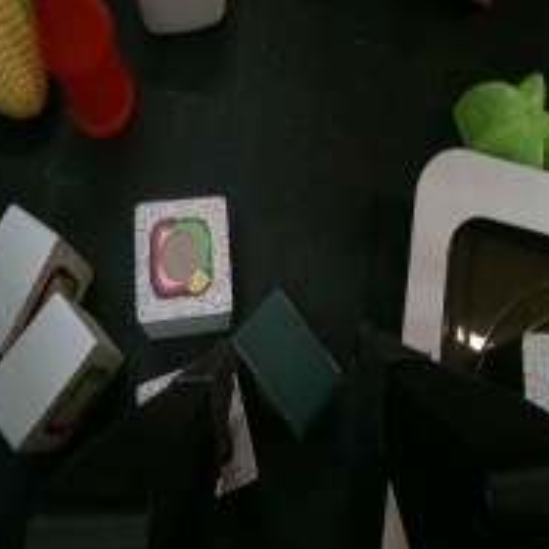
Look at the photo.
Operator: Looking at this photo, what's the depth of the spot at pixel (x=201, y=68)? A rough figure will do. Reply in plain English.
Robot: The spot at pixel (x=201, y=68) has a depth from the camera of 23 centimeters.
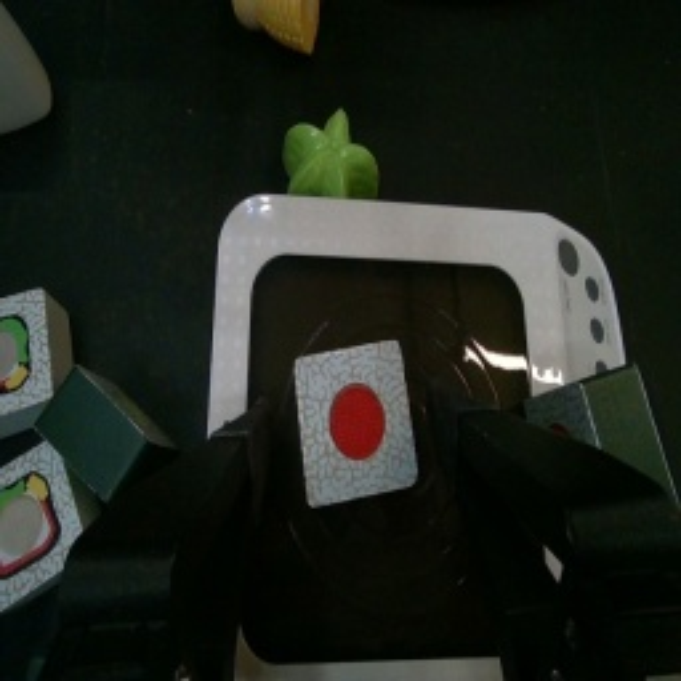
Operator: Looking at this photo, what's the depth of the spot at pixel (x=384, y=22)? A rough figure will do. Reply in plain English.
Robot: The spot at pixel (x=384, y=22) has a depth from the camera of 24 centimeters.
